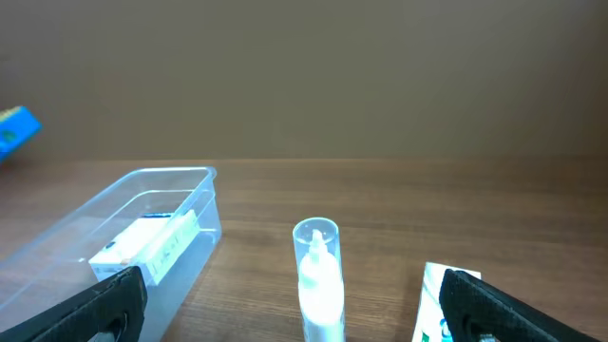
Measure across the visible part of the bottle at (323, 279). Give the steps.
Actual size ~ 2.9 cm
Opposite edges: (298, 282), (342, 278)
Size in pixels = sqrt((342 - 298)**2 + (282 - 278)**2) = 44 px
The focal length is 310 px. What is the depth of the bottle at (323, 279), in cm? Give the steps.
Depth = focal length * actual size / size in pixels = 310 * 2.9 / 44 = 20.4 cm
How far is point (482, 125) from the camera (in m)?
0.53
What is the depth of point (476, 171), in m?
0.51
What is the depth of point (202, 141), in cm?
67.7
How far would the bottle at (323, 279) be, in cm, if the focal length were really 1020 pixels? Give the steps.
Depth = focal length * actual size / size in pixels = 1020 * 2.9 / 44 = 67.2 cm
